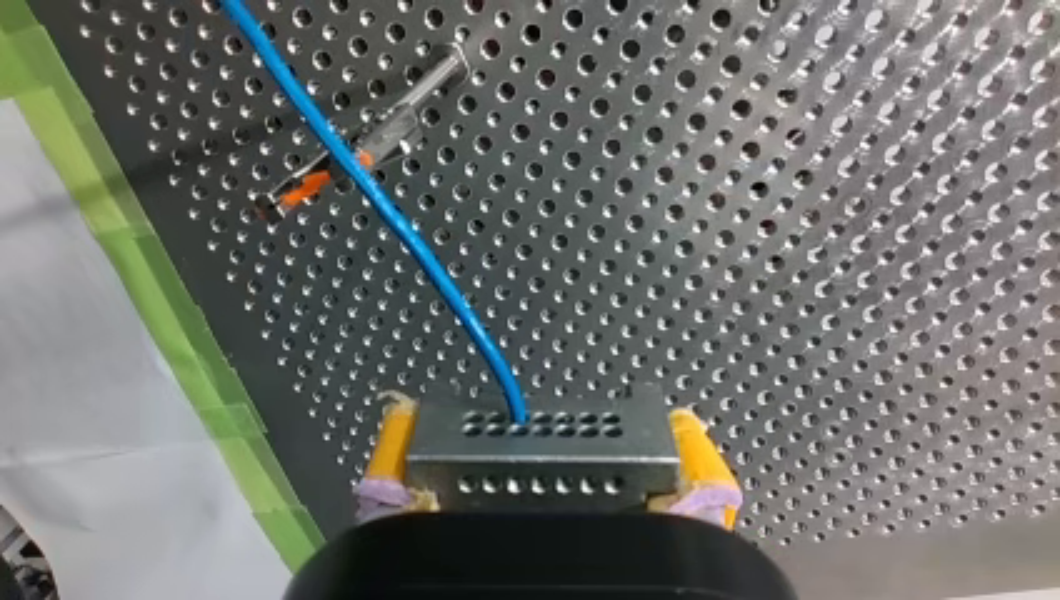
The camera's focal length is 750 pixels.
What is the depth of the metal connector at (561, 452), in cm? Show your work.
Real span ≈ 4.0 cm
Edge pixels: (408, 455), (676, 451)
Apparent span = √((676 - 408)² + (455 - 451)²) = 268 px
Distance = focal length × real span / apparent span = 750 × 4.0 / 268 = 11.2 cm
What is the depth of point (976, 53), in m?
0.32
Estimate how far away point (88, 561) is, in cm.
62.7
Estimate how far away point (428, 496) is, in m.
0.12
